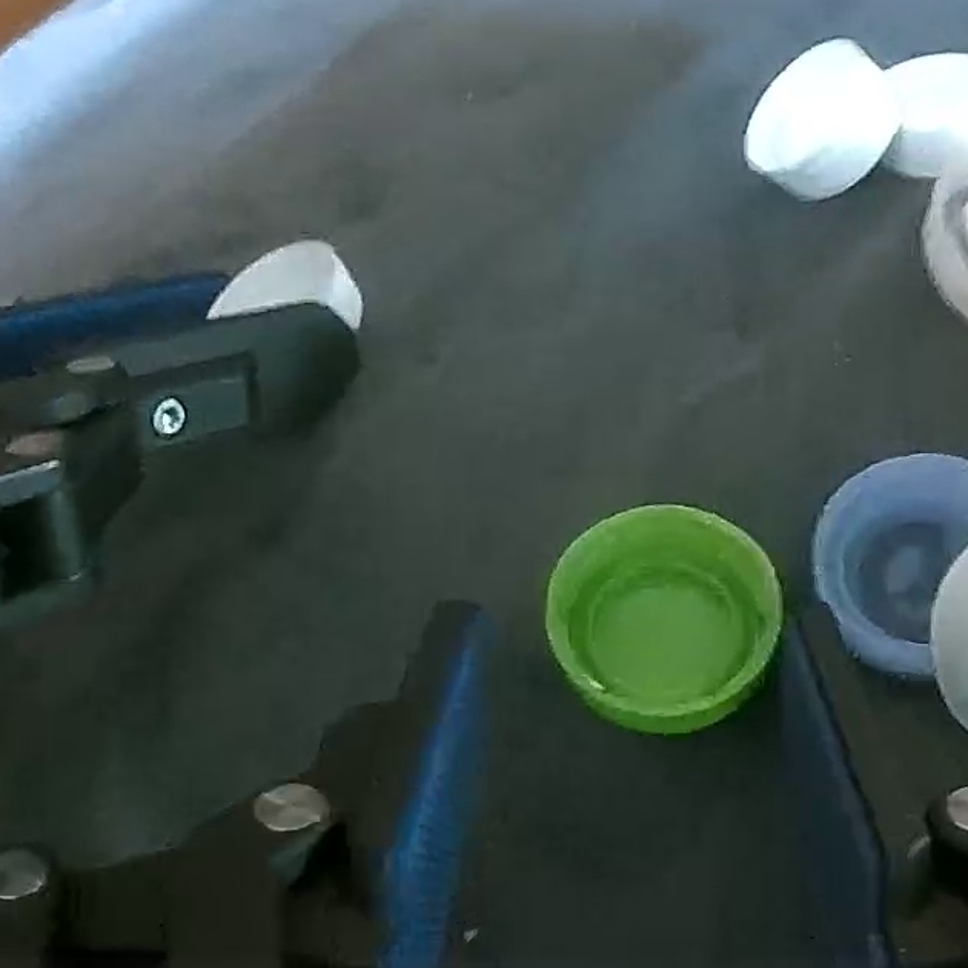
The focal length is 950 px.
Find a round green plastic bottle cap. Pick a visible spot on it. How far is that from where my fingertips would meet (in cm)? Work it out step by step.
Where the fingertips would meet: at (627, 645), depth ~ 12.9 cm
Round green plastic bottle cap: at (666, 618), depth ~ 12.3 cm
Ahead = object depth - fingertip depth = 12.3 - 12.9 = -0.6 cm
Right of the fingertips ~ 0.5 cm
Down from the fingertips ~ -0.5 cm
Total distance = sqrt(ahead**2 + right**2 + down**2) = sqrt((-0.6)**2 + 0.5**2 + (-0.5)**2) = 0.9 cm
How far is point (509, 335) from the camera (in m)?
0.165
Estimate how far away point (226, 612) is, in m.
0.135
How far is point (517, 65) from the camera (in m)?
0.219
